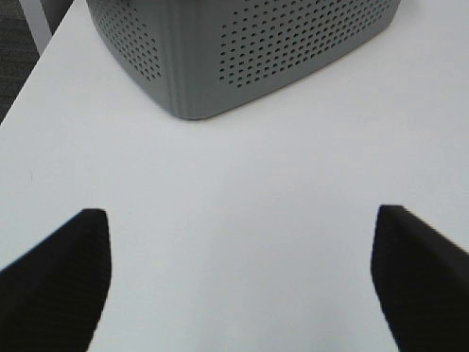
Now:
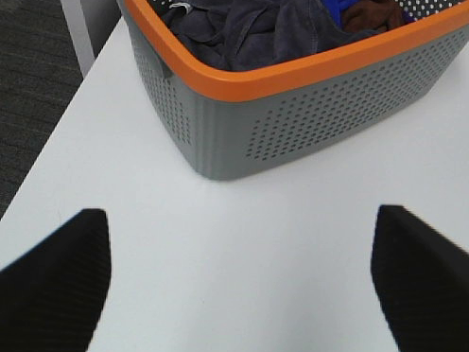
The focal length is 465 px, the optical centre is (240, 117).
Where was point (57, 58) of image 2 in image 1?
hidden
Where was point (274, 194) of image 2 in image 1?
[255, 126]
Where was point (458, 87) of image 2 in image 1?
[419, 17]
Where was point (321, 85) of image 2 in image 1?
out of view
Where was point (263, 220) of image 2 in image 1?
[247, 150]
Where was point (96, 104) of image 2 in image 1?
[58, 70]
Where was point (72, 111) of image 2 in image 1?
[32, 78]
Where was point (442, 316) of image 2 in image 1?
on the gripper
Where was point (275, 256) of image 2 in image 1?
[265, 181]
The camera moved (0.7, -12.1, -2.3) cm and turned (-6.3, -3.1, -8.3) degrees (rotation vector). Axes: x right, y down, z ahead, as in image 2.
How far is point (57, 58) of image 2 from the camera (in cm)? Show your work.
Match in image 1: hidden, so can't triangulate
Depth ≈ 144.0 cm
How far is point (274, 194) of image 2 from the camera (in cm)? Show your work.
Match in image 1: (255, 126)
Lens distortion: small
Corrected for the turn = (255, 126) rotated by (6.3, 3.1, 8.3) degrees = (283, 79)
Parallax in y = 79 - 194 = -115 px
Pixels from centre = 79 - 117 = -38 px
Depth = (focal length * move down - pixels from centre * move ahead) / parallax = (465 * (-12.1) - (-38) * (-2.3)) / (-115) = (-5626.5 - 87.4) / (-115) = -5713.9 / (-115) = 49.7 cm
